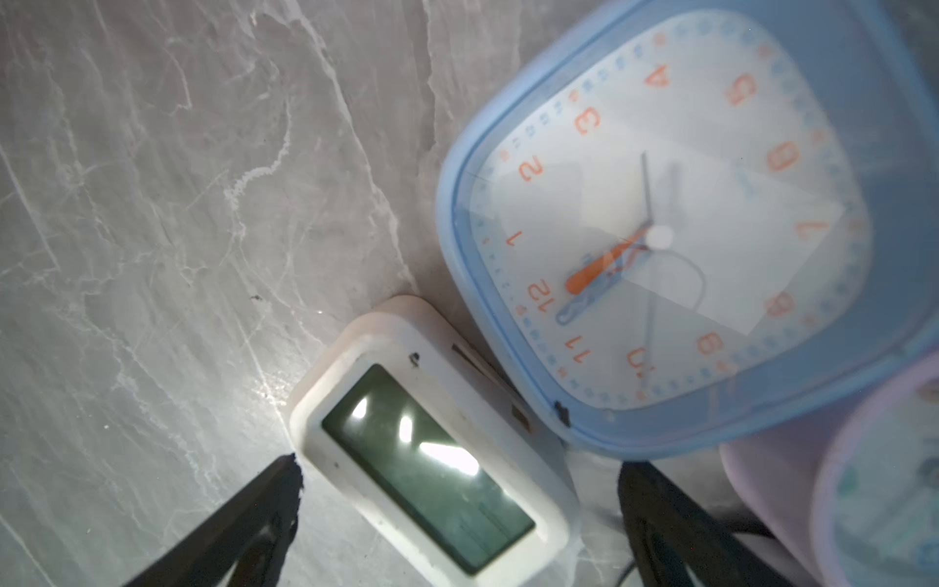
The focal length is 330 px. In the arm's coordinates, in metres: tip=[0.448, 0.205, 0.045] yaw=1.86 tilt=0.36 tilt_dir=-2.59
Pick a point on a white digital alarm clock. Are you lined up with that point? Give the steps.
White digital alarm clock: at (431, 453)
Where the gripper would land: (462, 475)
Gap right in the picture ≈ -0.009 m
Gap up in the picture ≈ 0.006 m
Picture right, in the arm's axes = (cos(yaw), sin(yaw)) = (cos(1.86), sin(1.86)) = (-0.285, 0.958)
Picture up, in the arm's axes = (-sin(yaw), cos(yaw)) = (-0.958, -0.285)
Move = gap right · picture right + gap up · picture up = -0.009 · (-0.285, 0.958) + 0.006 · (-0.958, -0.285) = (-0.003, -0.010) m
Goal = tip + move = (0.448, 0.205) + (-0.003, -0.010) = (0.445, 0.195) m
Distance to move = √((-0.003)² + (-0.010)²) = 0.010 m
Lined up (within 0.02 m)? 0.010 < 0.02, so yes
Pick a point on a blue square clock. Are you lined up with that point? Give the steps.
Blue square clock: at (685, 228)
Where the gripper would land: (462, 475)
Gap right in the picture ≈ 0.052 m
Gap up in the picture ≈ 0.065 m
Picture right, in the arm's axes = (cos(yaw), sin(yaw)) = (cos(1.86), sin(1.86)) = (-0.285, 0.958)
Picture up, in the arm's axes = (-sin(yaw), cos(yaw)) = (-0.958, -0.285)
Move = gap right · picture right + gap up · picture up = 0.052 · (-0.285, 0.958) + 0.065 · (-0.958, -0.285) = (-0.077, 0.031) m
Goal = tip + move = (0.448, 0.205) + (-0.077, 0.031) = (0.371, 0.236) m
Distance to move = √((-0.077)² + 0.031²) = 0.083 m
Lined up (within 0.02 m)? 0.083 ≥ 0.02, so no
